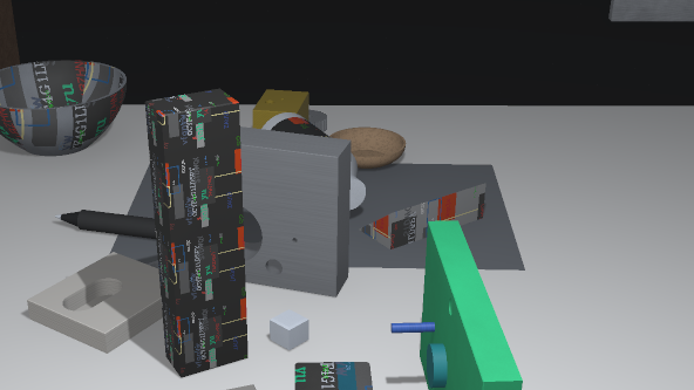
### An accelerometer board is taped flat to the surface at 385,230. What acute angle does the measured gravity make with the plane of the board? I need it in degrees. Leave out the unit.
0

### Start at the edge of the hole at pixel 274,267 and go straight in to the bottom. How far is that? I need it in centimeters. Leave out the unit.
0.5

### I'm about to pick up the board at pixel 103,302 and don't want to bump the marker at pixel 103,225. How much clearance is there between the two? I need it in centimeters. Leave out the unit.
5.3

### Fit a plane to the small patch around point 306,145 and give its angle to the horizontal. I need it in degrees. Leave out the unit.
0

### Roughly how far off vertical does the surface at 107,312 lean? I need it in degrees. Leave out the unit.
90

